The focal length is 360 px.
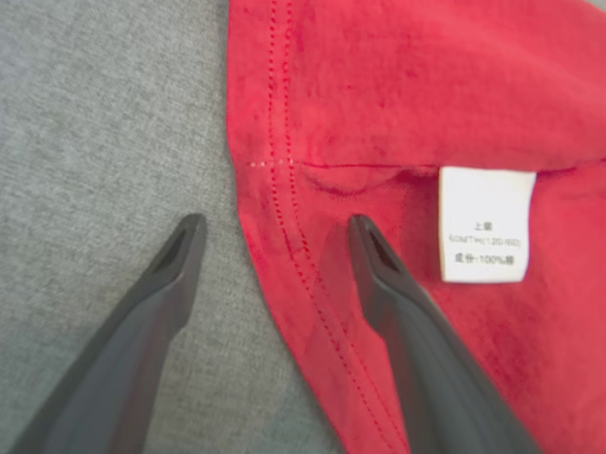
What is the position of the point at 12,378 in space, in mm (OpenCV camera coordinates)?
(-66, 35, 75)

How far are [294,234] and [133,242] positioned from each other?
0.043 meters

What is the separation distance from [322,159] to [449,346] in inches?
2.31

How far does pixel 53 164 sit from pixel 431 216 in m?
0.109

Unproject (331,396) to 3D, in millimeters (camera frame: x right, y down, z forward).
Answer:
(8, 47, 102)

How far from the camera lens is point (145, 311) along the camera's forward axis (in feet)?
0.230

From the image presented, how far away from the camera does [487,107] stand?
0.113 metres

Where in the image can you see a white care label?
[484,224]

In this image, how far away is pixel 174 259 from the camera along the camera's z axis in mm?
81

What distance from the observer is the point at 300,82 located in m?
0.105

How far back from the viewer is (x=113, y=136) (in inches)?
3.38

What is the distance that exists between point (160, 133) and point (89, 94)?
0.020 meters

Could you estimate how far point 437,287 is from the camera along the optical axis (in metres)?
0.117

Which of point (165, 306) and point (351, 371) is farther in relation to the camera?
point (351, 371)

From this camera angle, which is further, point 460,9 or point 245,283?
point 460,9

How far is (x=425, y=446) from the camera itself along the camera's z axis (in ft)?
0.217

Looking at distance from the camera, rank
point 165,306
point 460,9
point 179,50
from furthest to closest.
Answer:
point 460,9 > point 179,50 > point 165,306

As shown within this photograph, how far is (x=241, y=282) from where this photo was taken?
96mm
